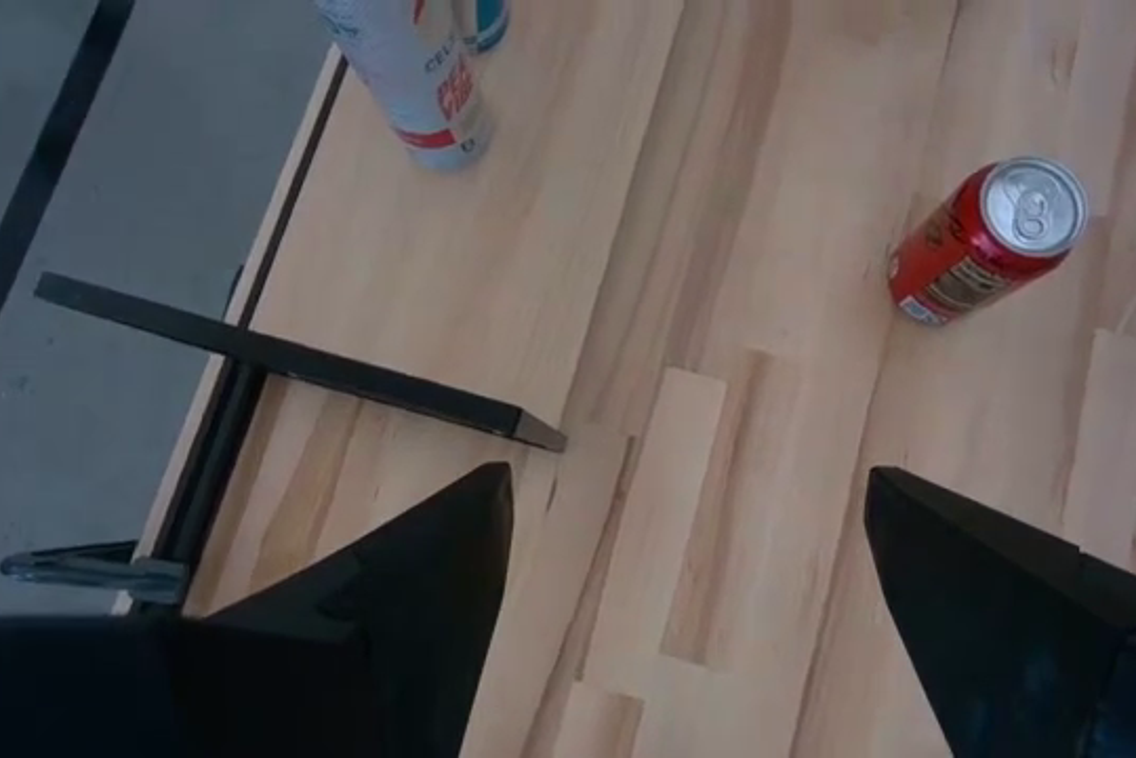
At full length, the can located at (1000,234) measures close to 4.8 inches.
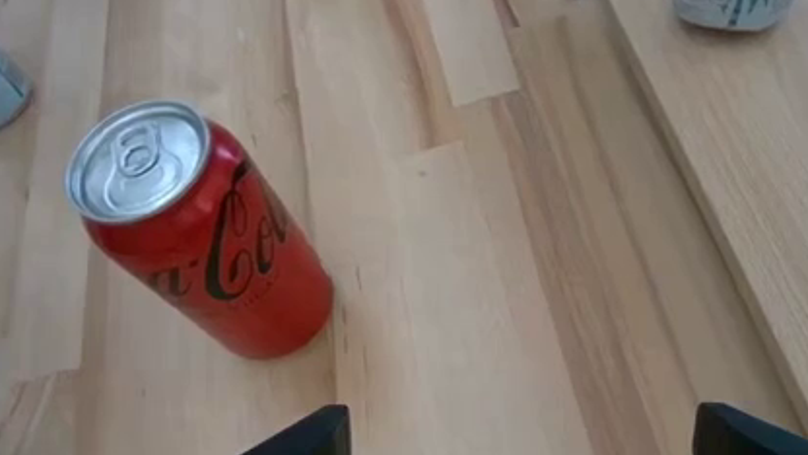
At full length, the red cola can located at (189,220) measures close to 5.0 inches.
